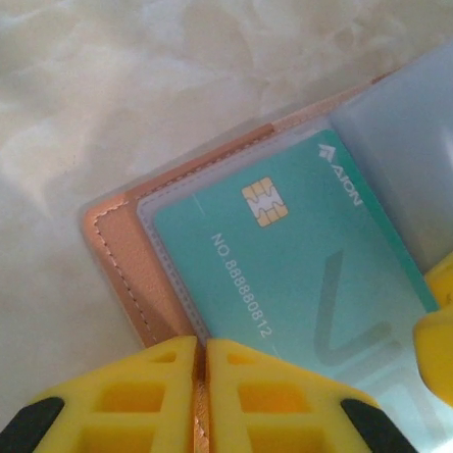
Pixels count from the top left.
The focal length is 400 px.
lateral delta fingertips to the open card holder at (116,259)
A. right by 2 cm B. left by 2 cm
-> B. left by 2 cm
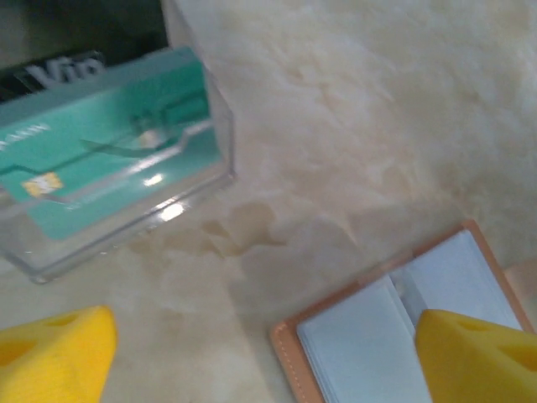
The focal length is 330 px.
lateral delta fingertips to the teal card at (108,155)
A. right by 6 cm B. left by 6 cm
-> B. left by 6 cm
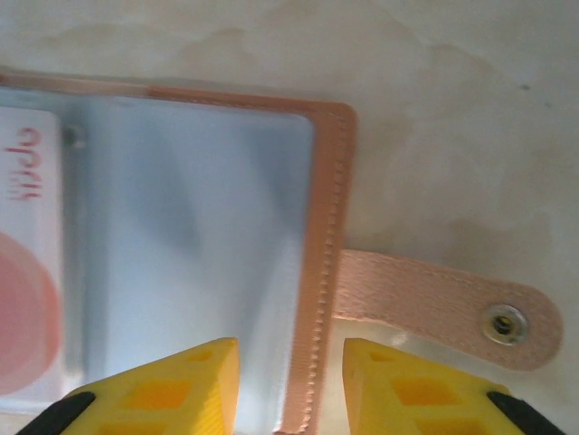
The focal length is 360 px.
lateral delta fingertips to the red circle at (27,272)
A. left by 8 cm B. right by 8 cm
-> A. left by 8 cm
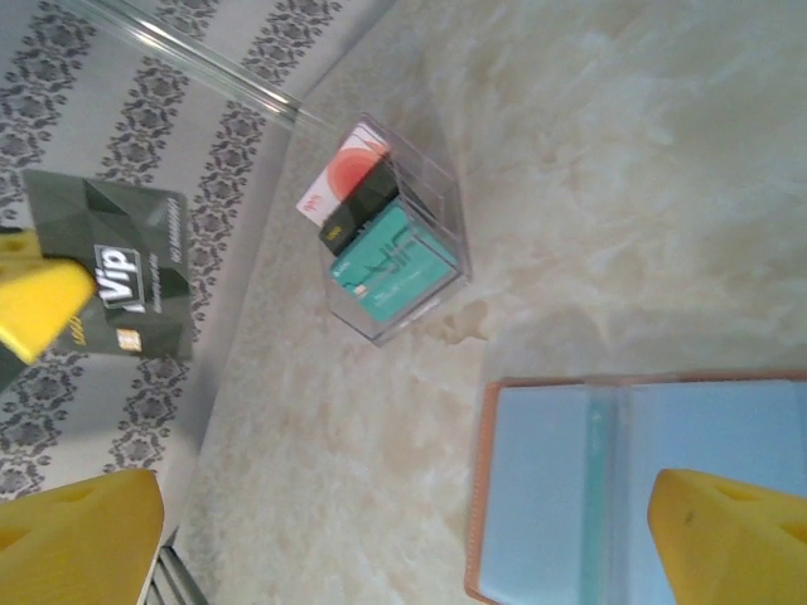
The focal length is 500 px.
lateral delta fingertips to the dark credit card at (139,265)
A. left by 10 cm B. right by 10 cm
-> A. left by 10 cm
